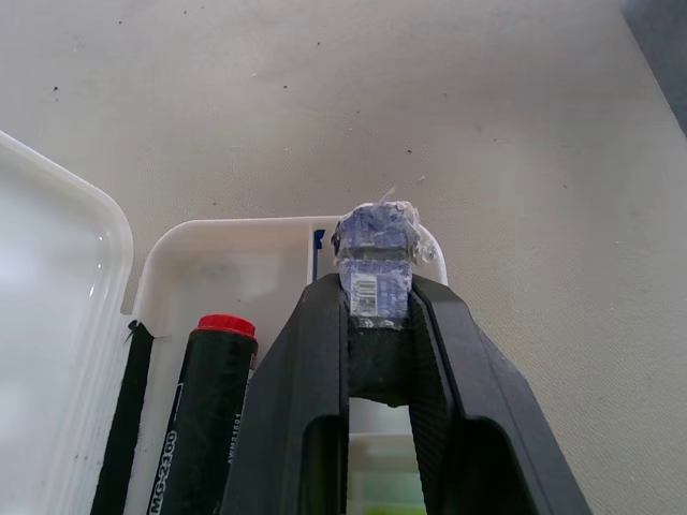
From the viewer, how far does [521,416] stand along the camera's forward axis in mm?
60

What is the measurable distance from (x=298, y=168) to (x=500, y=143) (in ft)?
0.265

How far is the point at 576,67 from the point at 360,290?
0.169 meters

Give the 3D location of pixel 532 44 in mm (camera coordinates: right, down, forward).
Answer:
(88, -100, 195)

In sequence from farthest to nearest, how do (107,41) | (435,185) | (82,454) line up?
1. (107,41)
2. (435,185)
3. (82,454)

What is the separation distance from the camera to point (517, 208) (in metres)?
0.152

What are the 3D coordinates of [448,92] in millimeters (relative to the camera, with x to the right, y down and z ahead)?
(45, -72, 183)

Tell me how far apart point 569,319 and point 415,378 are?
8.1 centimetres

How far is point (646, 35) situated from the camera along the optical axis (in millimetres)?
196

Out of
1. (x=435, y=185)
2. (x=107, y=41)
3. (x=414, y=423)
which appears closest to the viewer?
(x=414, y=423)

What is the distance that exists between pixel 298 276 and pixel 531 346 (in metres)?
0.076

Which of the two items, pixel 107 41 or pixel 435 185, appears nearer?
pixel 435 185

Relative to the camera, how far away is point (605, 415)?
0.119 meters

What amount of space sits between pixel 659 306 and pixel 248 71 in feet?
0.640

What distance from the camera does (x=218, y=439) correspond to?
0.109 metres

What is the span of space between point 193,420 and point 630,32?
245mm

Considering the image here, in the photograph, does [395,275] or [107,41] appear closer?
[395,275]

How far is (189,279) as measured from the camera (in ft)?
0.459

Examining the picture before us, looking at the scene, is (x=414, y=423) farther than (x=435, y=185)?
No

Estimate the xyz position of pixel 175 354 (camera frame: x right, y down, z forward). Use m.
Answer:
(-0.051, 0.029, 0.128)

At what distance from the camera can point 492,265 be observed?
142 millimetres

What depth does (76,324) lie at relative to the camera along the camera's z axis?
12.9cm

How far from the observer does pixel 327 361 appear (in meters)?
0.064
